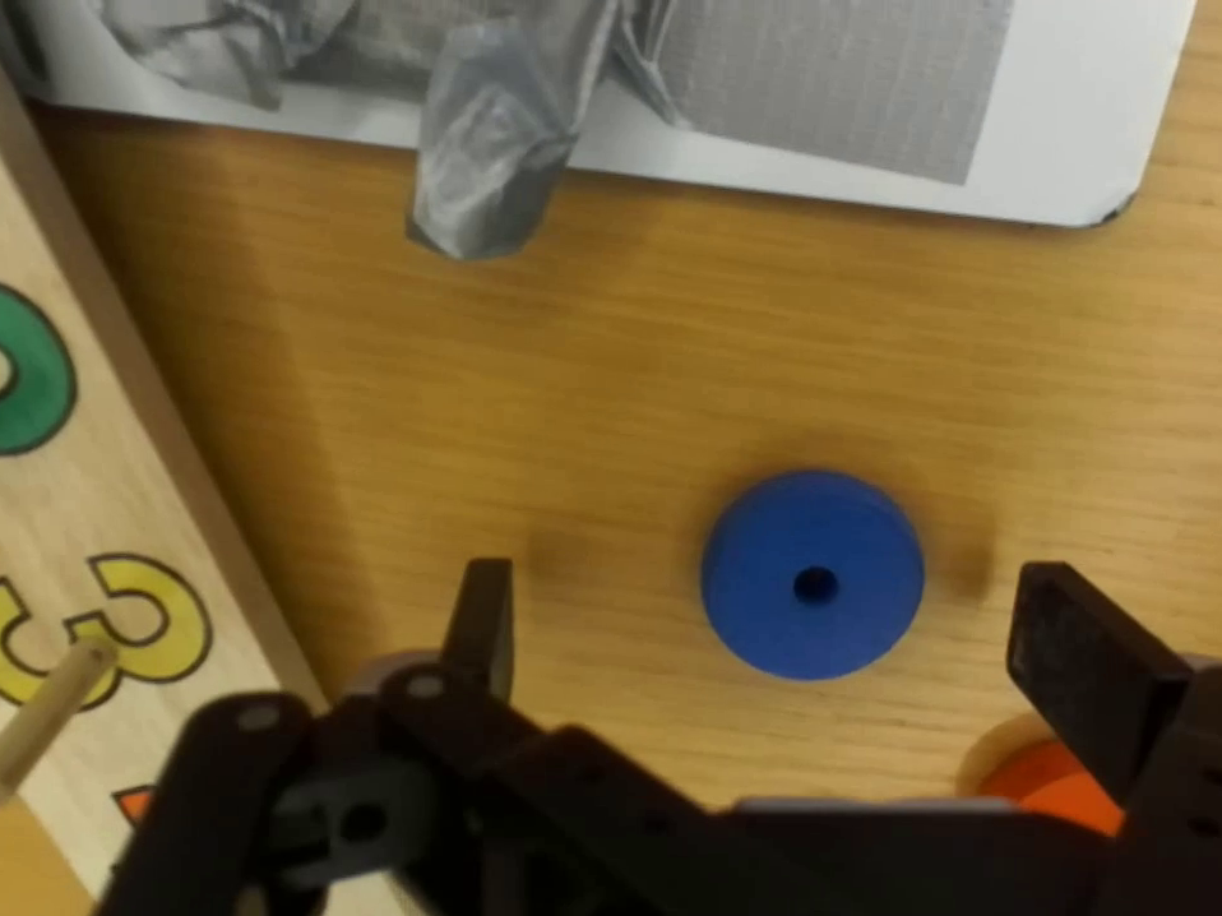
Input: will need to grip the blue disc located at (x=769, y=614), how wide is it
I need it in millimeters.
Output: 37 mm or so.
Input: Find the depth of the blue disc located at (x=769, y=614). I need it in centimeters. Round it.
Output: About 16 cm.
